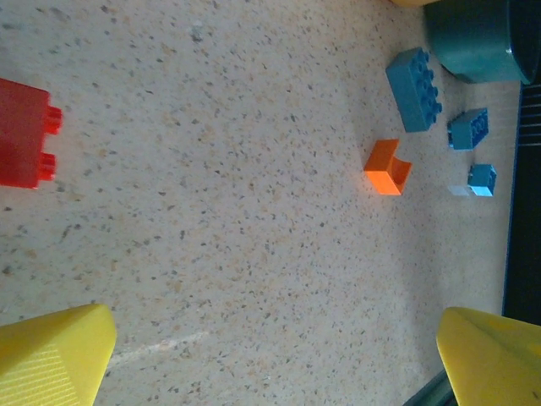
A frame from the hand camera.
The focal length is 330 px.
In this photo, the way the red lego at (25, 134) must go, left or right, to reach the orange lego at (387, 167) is right.
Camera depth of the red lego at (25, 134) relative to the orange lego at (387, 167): closer.
